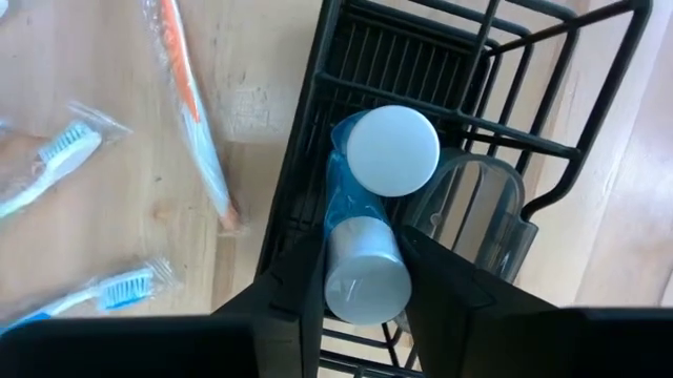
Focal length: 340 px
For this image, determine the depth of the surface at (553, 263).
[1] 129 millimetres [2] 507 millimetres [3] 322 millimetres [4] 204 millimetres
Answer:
[4] 204 millimetres
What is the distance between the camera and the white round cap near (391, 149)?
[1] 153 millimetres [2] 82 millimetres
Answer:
[2] 82 millimetres
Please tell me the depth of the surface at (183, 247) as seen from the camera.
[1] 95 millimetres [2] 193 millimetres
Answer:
[2] 193 millimetres
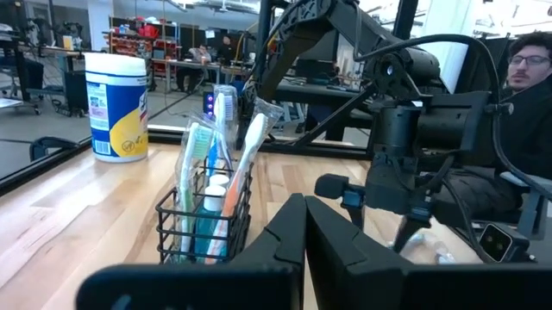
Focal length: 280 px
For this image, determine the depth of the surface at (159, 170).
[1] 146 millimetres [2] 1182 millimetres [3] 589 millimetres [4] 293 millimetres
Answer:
[3] 589 millimetres
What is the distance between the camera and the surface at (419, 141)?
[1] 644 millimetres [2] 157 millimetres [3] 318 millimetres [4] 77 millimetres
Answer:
[3] 318 millimetres
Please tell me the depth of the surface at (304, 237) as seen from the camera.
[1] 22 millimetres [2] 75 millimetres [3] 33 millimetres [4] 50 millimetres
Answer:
[2] 75 millimetres
